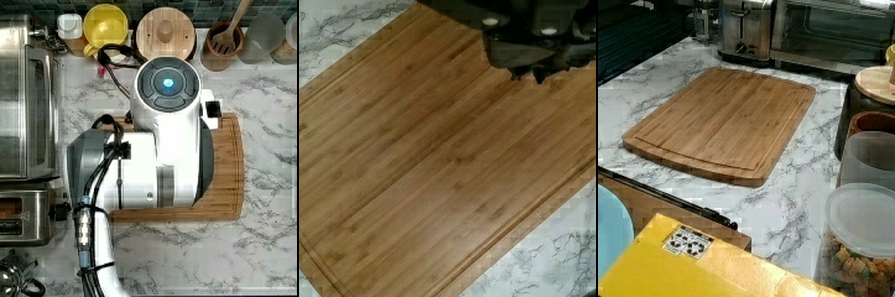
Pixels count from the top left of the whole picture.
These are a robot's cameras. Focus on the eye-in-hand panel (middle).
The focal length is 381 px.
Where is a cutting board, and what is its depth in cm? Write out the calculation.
Position in the image: (442, 167)
Edge pixels: (366, 41), (518, 243)
Size in the image = √((518 - 366)² + (243 - 41)²) = 253 px
Real size ≈ 29.7 cm
Depth = focal length × real size / size in the image = 381 × 29.7 / 253 = 44.7 cm
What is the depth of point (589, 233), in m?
0.426
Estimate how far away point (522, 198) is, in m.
0.420
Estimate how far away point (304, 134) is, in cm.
44.6
